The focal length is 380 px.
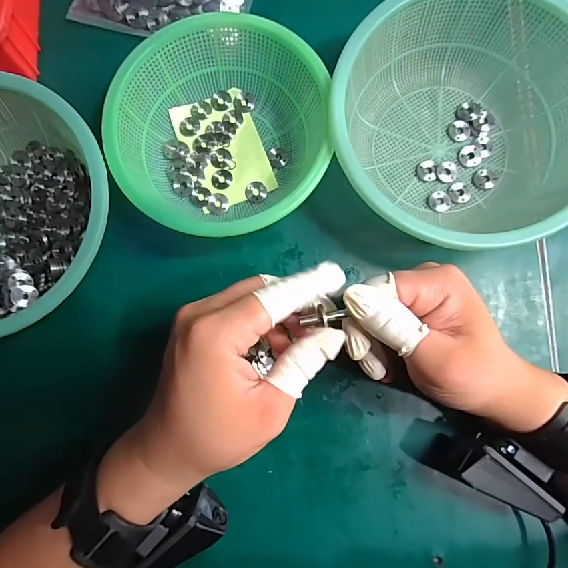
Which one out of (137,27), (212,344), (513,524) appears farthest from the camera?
(137,27)

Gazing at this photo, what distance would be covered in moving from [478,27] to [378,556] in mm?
399

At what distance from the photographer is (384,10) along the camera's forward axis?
0.898ft

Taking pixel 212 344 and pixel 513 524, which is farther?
pixel 513 524

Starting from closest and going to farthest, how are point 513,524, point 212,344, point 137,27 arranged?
point 212,344 → point 513,524 → point 137,27

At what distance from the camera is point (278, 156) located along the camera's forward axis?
31.7cm

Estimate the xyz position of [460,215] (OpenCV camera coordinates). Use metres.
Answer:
(0.138, -0.054, 0.316)

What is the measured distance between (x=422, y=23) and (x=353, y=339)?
24.6cm

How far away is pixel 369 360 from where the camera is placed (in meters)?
0.238

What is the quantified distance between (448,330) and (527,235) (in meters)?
0.091

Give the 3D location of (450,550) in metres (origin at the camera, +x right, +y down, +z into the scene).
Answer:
(0.120, 0.193, 0.277)

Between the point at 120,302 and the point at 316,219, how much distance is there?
0.172 meters

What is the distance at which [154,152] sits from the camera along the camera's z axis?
1.014ft

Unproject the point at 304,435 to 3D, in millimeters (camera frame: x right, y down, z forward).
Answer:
(15, 116, 288)

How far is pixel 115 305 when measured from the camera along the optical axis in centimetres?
29.7

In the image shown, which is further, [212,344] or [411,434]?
[411,434]

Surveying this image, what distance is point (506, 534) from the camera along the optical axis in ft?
0.921

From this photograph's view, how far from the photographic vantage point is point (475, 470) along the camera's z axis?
0.811ft

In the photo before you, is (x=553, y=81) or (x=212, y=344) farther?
(x=553, y=81)

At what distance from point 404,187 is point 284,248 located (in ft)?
0.361

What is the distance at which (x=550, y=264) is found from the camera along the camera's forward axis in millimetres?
318

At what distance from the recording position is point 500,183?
1.053ft
